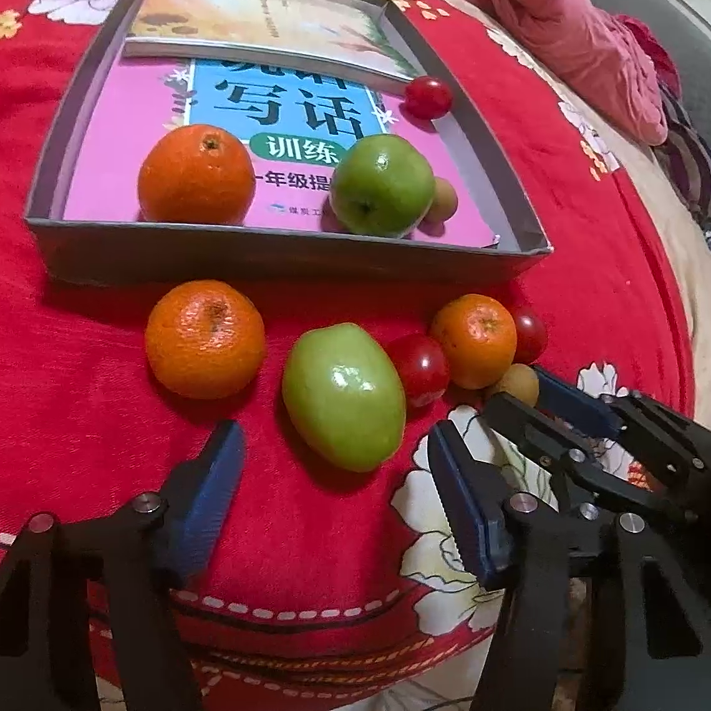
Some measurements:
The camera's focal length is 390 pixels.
If you sort the orange at pixel column 205, row 337 and the green apple at pixel column 343, row 394 by negative x ascending, which is at index 0, the green apple at pixel column 343, row 394 or the orange at pixel column 205, row 337?
(1) the orange (2) the green apple
=> 2
A curtain drawn across the picture starting from the left side would cover which first, the orange at pixel column 205, row 337 or the cherry tomato at pixel column 427, row 95?
(1) the orange (2) the cherry tomato
=> 1
Turn the image a quarter turn anticlockwise: which of the cherry tomato at pixel column 427, row 95 or the orange at pixel column 205, row 337 is then nearer the right-hand edge?
(1) the cherry tomato (2) the orange
=> 2
